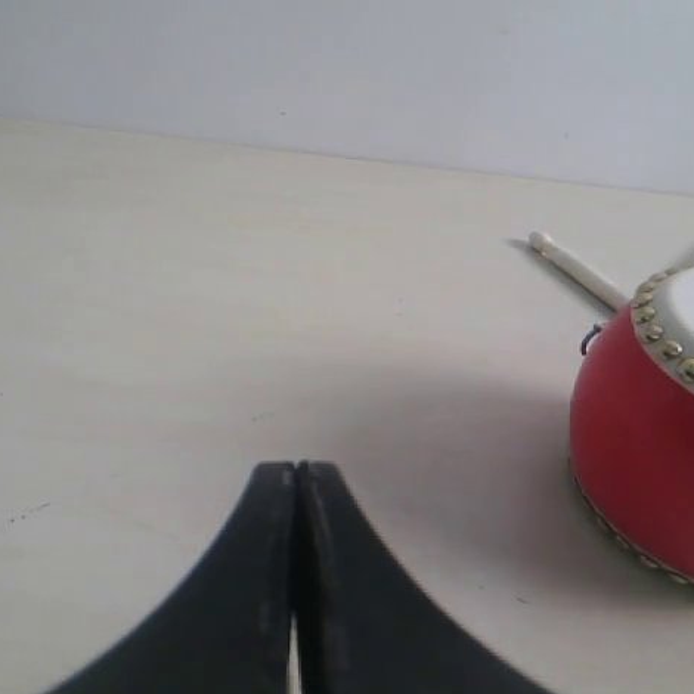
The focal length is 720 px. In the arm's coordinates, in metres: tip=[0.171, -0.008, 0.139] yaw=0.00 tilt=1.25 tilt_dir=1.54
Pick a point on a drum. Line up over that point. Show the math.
Drum: at (675, 445)
Spot straight below the gripper: below the picture
Gap right in the picture: about 0.157 m
Gap up in the picture: about 0.121 m
Picture right, in the arm's axes = (cos(yaw), sin(yaw)) = (cos(0.00), sin(0.00)) = (1.000, 0.000)
Picture up, in the arm's axes = (-sin(yaw), cos(yaw)) = (0.000, 1.000)
Move = gap right * picture right + gap up * picture up = 0.157 * (1.000, 0.000) + 0.121 * (0.000, 1.000) = (0.157, 0.121) m
Goal = tip + move = (0.171, -0.008) + (0.157, 0.121) = (0.328, 0.113) m
Length of the move = sqrt(0.157^2 + 0.121^2) = 0.198 m
Lined up already (within 0.02 m)? 0.198 >= 0.02, so no
